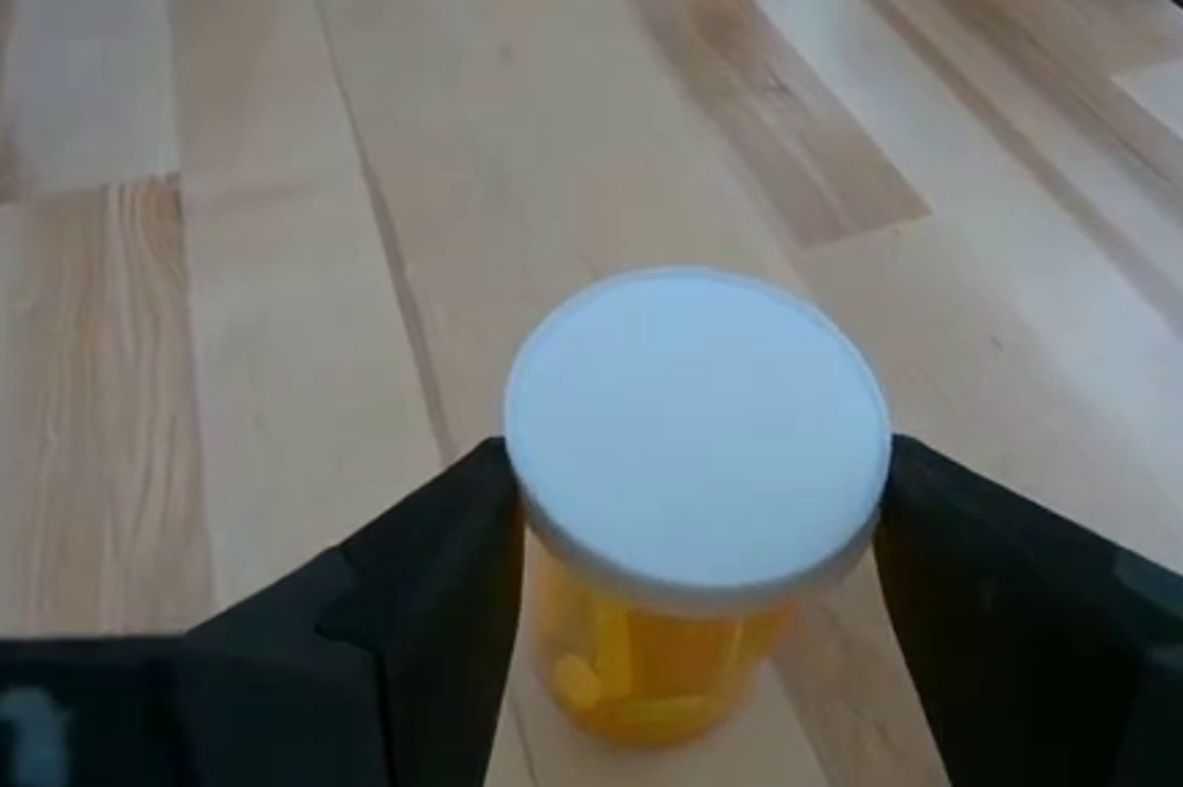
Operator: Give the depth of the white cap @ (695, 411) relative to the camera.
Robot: 3.9 inches
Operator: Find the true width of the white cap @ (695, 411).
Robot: 1.7 inches
